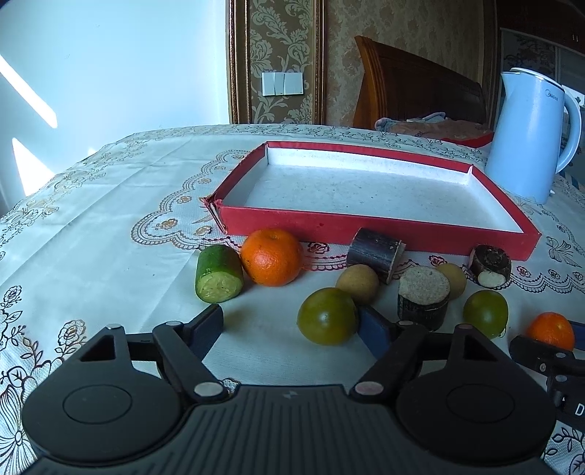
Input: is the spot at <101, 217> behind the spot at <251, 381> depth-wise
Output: Yes.
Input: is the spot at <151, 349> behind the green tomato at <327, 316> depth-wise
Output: No.
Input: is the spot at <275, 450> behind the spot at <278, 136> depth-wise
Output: No.
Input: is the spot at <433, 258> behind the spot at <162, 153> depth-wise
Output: No.
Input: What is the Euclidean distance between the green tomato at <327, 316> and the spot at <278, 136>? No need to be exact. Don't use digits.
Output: Eighteen inches.
